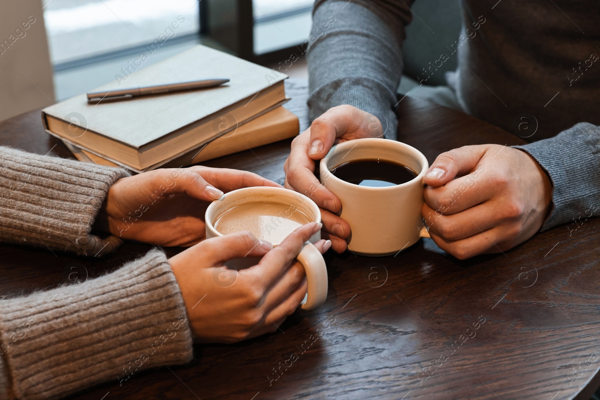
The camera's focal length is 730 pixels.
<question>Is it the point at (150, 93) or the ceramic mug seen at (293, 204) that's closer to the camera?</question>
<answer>The ceramic mug seen at (293, 204).</answer>
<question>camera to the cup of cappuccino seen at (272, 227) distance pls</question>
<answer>558 millimeters.</answer>
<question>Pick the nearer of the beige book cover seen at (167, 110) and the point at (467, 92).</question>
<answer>The beige book cover seen at (167, 110).</answer>
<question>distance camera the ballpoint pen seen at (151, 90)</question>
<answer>723 millimeters.</answer>
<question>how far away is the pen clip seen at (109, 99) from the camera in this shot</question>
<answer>716 millimeters.</answer>
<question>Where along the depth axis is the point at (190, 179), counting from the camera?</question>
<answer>574 millimeters.</answer>
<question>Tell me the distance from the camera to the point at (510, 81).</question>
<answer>855 millimeters.</answer>
